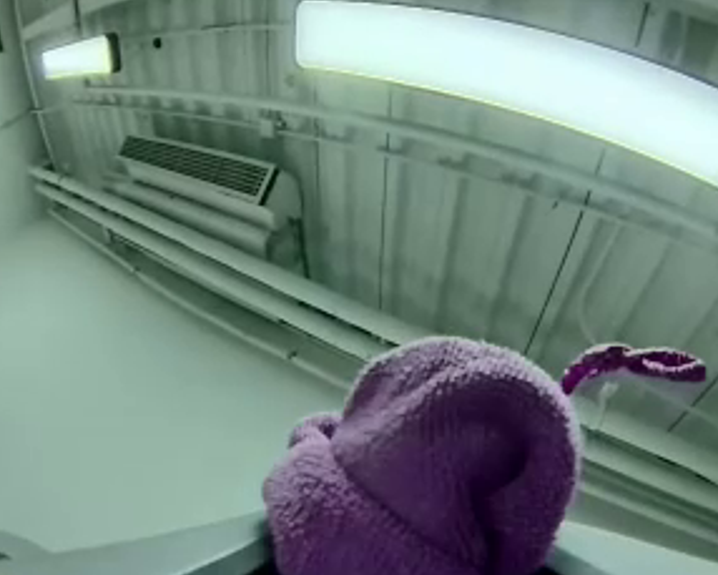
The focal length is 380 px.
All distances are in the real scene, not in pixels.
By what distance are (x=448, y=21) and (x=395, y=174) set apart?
725 millimetres

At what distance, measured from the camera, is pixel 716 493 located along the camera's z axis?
860mm

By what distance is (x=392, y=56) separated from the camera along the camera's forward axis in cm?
83.4

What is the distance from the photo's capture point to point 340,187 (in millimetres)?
1621

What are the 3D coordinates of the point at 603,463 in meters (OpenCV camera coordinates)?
(0.821, 0.591, 1.039)

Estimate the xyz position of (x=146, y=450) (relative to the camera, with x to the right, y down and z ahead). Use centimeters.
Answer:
(-94.9, 69.4, 149.4)

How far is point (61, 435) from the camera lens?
60.16 inches

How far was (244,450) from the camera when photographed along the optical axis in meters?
1.50

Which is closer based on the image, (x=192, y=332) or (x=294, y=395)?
(x=294, y=395)

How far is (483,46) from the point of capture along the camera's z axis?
0.71 meters

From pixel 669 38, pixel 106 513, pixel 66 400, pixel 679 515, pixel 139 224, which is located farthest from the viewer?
pixel 139 224

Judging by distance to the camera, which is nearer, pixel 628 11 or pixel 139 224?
pixel 628 11

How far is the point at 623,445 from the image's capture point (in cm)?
105.1

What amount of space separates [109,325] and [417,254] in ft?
6.06

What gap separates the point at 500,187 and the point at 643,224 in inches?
18.86

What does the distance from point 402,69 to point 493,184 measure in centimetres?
55.0

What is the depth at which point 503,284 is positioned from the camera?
1.40 m

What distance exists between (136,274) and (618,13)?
8.936 feet

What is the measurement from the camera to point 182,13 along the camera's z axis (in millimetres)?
1598

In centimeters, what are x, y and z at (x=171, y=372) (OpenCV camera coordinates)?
(-95.5, 41.7, 182.3)

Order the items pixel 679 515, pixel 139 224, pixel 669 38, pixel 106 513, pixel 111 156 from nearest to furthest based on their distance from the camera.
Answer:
pixel 669 38, pixel 679 515, pixel 106 513, pixel 139 224, pixel 111 156

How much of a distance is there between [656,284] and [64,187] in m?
3.74

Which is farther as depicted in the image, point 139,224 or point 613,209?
point 139,224
